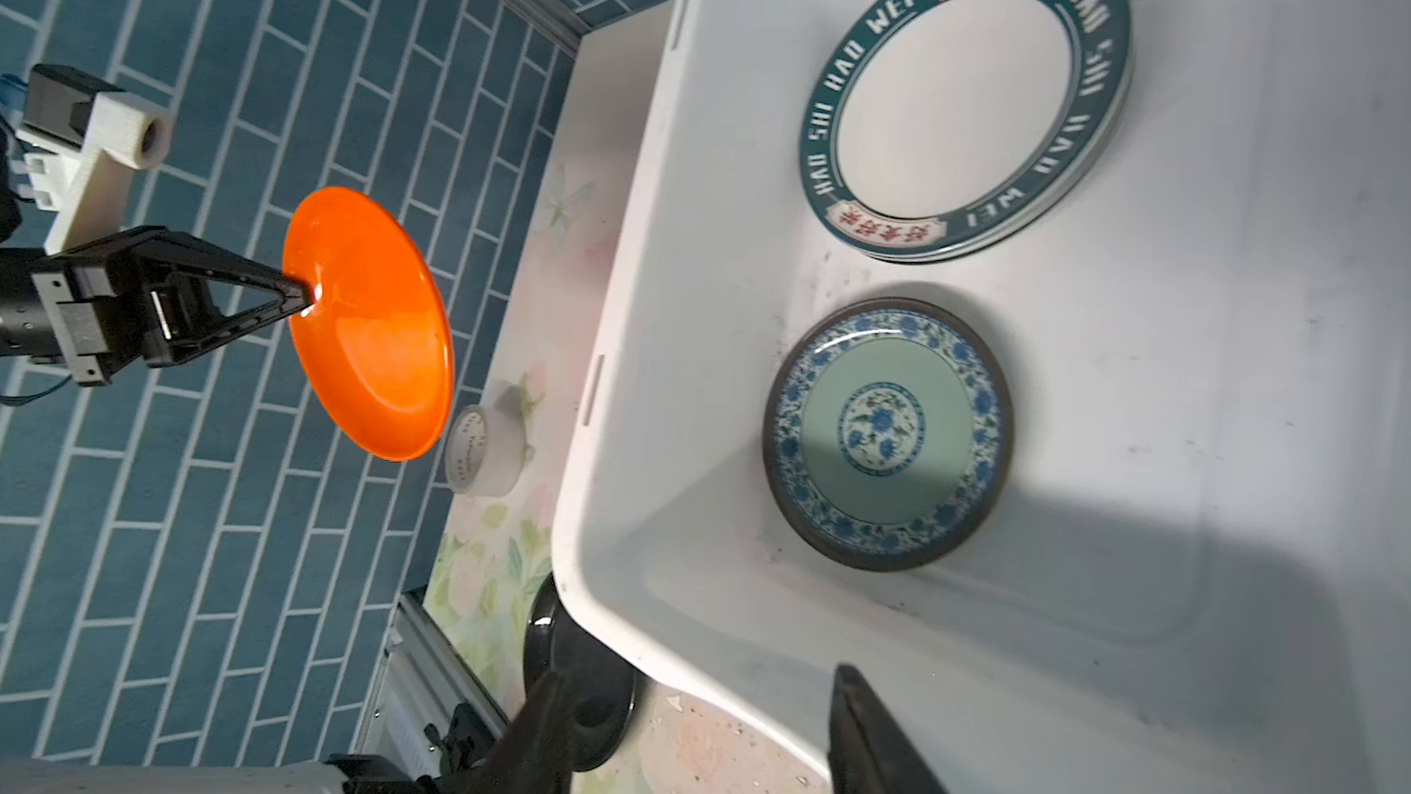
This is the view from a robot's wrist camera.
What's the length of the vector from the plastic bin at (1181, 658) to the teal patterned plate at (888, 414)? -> 163 mm
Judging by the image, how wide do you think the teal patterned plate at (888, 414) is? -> 144 mm
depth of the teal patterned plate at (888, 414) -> 340 mm
